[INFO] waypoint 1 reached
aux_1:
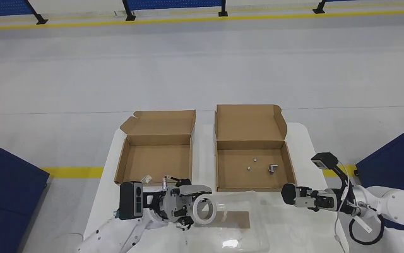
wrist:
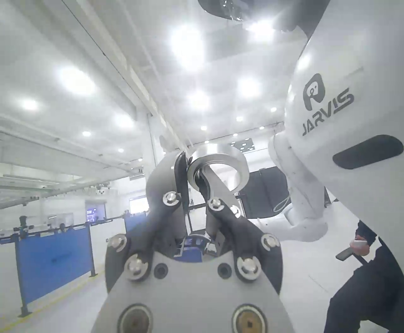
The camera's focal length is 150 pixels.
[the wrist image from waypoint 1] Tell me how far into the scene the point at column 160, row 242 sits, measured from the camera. 0.08 m.
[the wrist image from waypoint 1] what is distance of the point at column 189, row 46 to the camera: 4.22 m.
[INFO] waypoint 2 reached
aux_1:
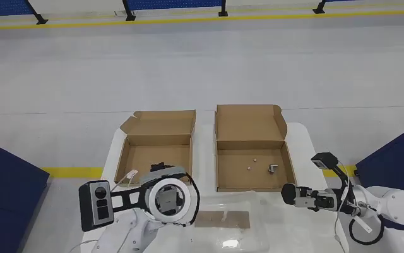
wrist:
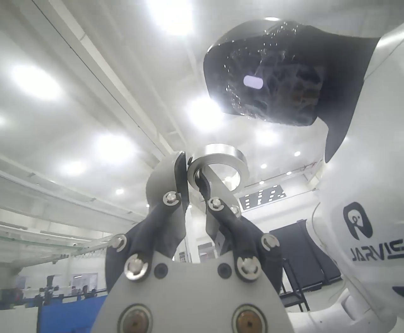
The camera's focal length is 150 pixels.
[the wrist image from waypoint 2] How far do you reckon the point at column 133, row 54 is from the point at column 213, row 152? 4.55 m.
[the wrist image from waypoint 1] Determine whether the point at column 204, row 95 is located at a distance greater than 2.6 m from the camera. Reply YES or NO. YES.
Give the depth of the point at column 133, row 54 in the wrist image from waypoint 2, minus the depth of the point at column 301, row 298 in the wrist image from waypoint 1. 2.08 m.
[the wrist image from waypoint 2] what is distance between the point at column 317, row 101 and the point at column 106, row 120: 4.95 m.
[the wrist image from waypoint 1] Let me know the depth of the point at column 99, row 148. 5.50 m.
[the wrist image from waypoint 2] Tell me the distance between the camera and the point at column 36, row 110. 3.18 m.
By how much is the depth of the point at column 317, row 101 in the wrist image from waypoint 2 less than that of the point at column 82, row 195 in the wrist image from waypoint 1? 5.64 m.
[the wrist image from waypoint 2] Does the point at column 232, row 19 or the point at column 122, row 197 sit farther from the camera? The point at column 122, row 197.
